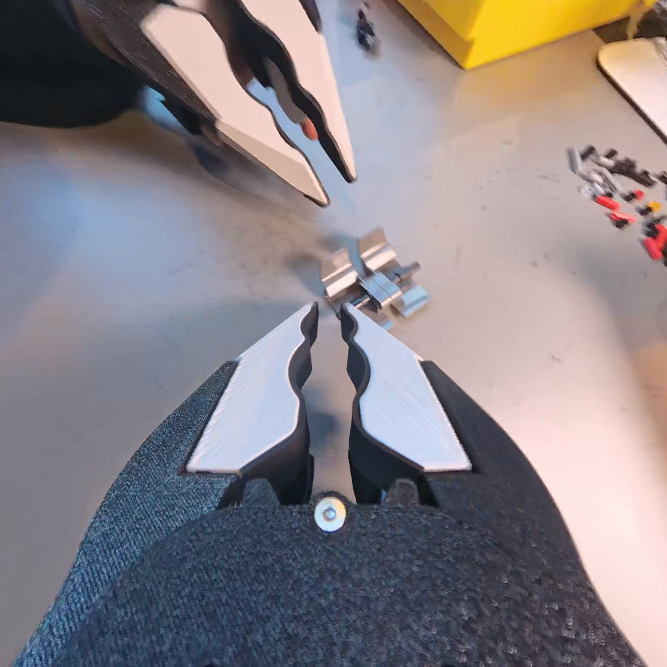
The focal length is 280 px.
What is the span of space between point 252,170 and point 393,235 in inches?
4.53

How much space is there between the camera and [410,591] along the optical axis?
4.3 centimetres

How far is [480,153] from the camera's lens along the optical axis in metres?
0.226

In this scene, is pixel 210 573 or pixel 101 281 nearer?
pixel 210 573

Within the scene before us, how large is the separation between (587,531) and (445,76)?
35.4 cm

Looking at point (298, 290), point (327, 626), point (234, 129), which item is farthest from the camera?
point (298, 290)

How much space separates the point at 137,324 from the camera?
165 millimetres

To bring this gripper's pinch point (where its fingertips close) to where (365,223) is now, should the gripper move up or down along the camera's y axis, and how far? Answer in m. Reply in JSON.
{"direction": "up", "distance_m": 0.064}

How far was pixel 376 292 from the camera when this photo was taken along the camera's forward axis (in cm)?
16.7

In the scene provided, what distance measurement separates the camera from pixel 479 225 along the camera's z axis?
0.669 feet

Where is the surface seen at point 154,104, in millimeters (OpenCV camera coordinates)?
(-141, -181, 221)

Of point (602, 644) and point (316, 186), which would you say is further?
point (316, 186)

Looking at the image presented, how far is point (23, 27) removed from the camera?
181mm

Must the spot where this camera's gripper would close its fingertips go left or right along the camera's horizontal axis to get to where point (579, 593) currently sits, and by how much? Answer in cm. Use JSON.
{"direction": "right", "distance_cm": 4.0}

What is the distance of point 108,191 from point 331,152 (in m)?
0.158

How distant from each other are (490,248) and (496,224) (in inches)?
0.90

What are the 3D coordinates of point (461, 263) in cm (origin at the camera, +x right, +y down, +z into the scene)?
(8.8, -4.9, 19.3)

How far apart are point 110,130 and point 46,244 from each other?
102mm

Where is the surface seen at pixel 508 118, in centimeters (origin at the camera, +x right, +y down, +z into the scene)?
(15.1, -18.5, 24.2)

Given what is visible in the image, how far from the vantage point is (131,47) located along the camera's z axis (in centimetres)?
11.8

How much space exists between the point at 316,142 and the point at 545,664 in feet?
0.884

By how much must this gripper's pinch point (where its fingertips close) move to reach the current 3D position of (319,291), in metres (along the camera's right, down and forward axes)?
(-0.009, -0.013, 0.027)

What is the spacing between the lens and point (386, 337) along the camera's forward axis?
0.351 feet

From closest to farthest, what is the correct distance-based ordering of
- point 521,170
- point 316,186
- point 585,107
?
1. point 316,186
2. point 521,170
3. point 585,107

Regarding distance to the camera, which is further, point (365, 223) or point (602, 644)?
point (365, 223)

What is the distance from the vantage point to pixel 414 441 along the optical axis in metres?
0.069

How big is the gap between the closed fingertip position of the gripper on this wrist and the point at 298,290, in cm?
3.7
